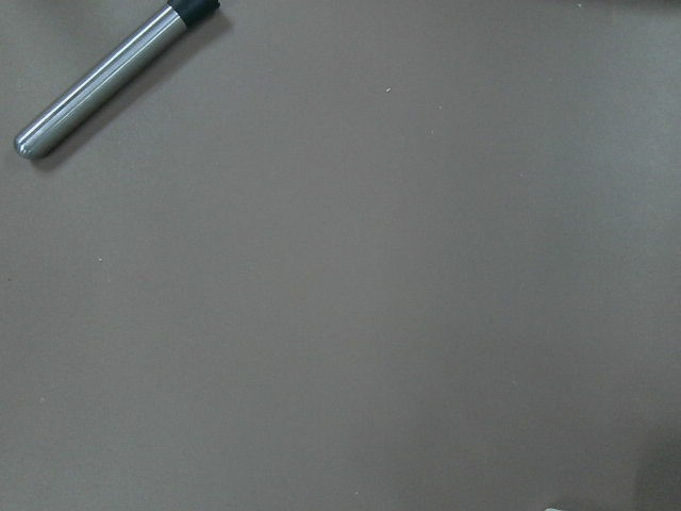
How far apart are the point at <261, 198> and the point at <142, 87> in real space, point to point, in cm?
14.2
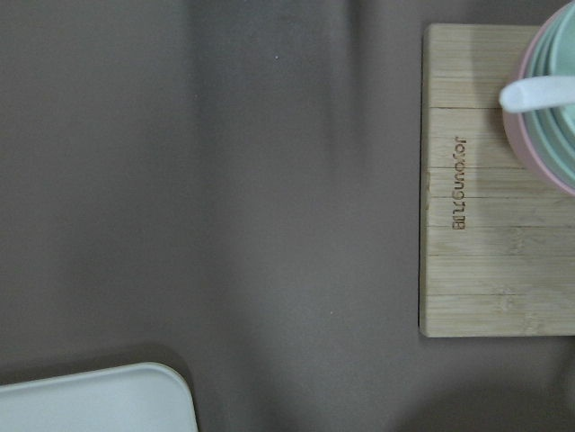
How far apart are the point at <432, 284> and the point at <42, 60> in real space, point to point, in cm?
34.3
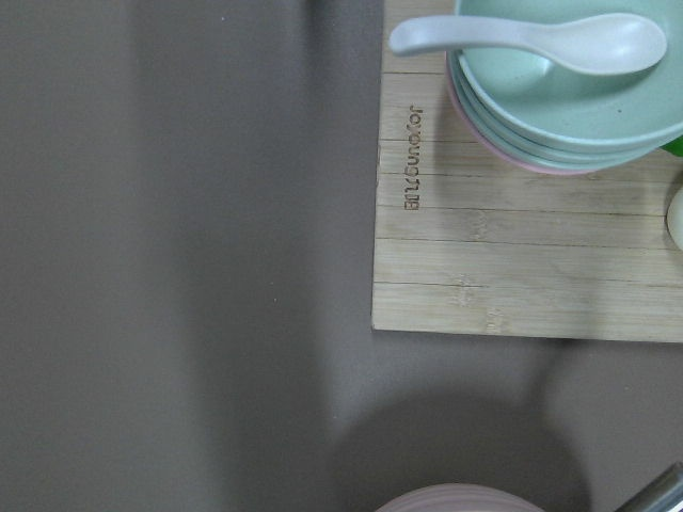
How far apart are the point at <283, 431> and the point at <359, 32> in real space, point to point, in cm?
29.3
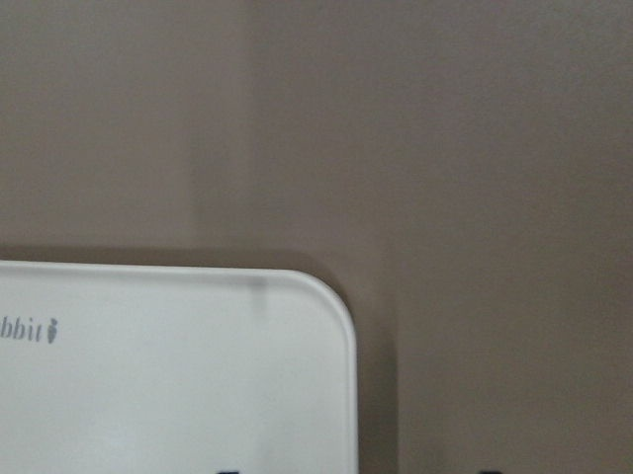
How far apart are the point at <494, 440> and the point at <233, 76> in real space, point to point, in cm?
21.1
